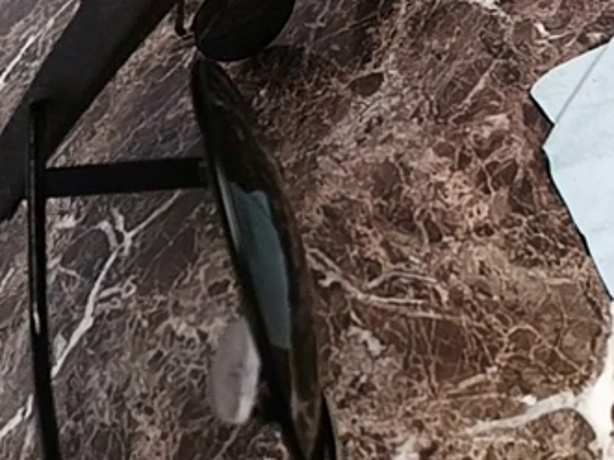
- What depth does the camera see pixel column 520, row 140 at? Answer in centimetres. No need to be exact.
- 25 centimetres.
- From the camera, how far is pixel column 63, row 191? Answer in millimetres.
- 126 millimetres.
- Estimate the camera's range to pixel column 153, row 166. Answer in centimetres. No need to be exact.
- 13 centimetres.
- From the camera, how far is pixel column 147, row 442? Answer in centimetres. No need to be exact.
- 23 centimetres.
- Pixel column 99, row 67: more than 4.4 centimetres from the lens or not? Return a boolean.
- True
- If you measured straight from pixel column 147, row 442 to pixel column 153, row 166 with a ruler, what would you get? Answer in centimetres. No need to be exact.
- 14 centimetres.
